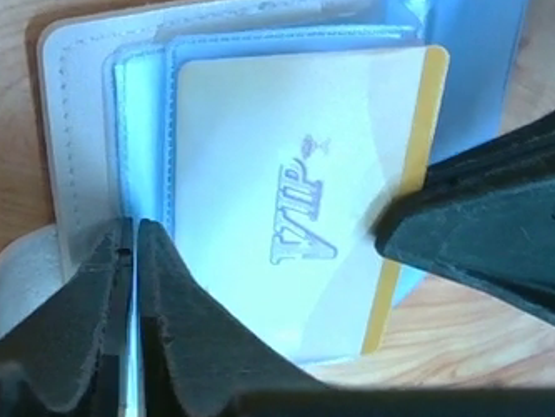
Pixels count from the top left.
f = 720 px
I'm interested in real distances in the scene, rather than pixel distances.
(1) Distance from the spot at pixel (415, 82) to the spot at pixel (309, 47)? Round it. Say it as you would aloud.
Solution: Two centimetres.
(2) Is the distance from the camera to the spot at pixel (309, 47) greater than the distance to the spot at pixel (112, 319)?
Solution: Yes.
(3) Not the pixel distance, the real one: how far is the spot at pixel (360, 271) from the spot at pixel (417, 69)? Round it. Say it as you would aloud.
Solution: Five centimetres.
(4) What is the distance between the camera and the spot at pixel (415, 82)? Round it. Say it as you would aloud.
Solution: Fifteen centimetres.
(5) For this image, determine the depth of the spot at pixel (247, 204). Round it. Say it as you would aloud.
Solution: Fifteen centimetres.
